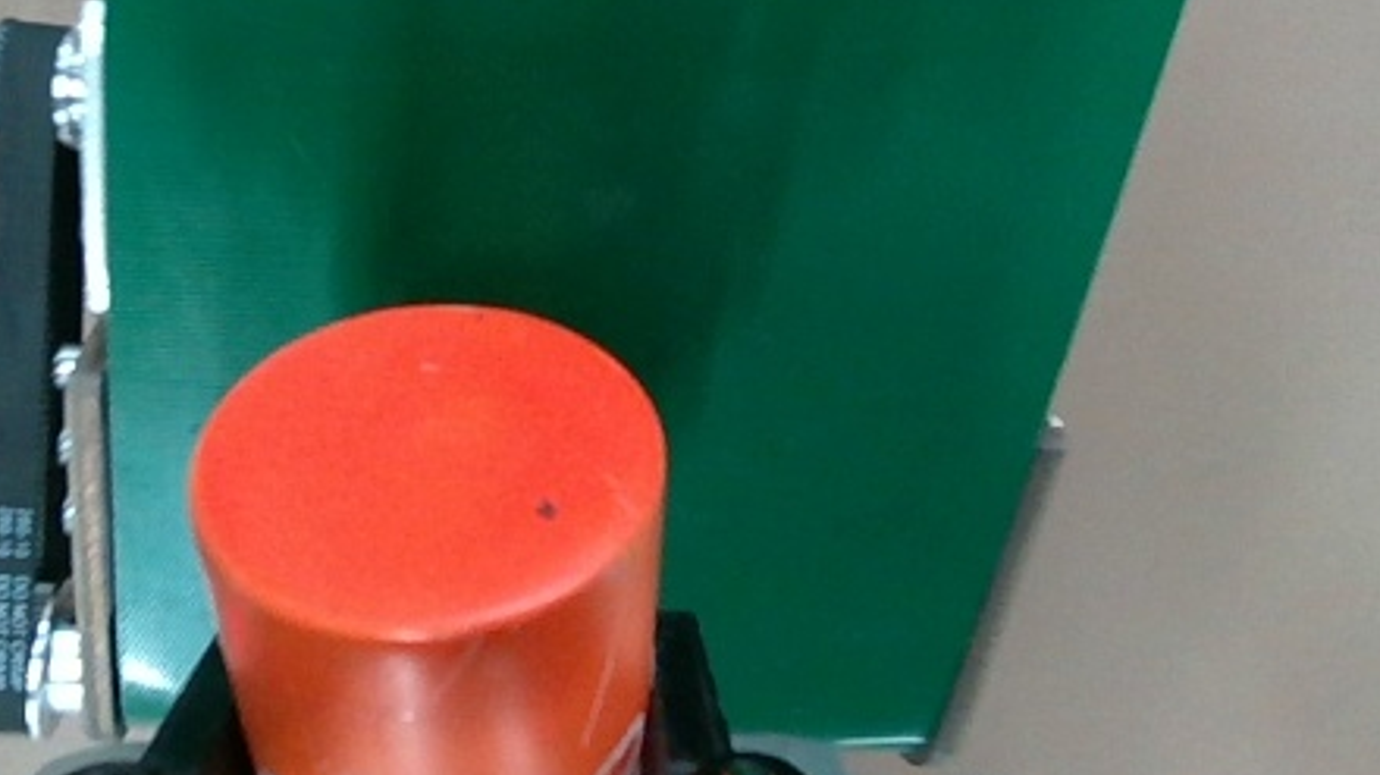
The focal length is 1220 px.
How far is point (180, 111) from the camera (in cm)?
16.8
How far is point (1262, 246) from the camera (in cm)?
26.8
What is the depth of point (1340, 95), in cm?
25.5
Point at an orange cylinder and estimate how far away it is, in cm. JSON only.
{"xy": [437, 585], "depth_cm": 10.5}
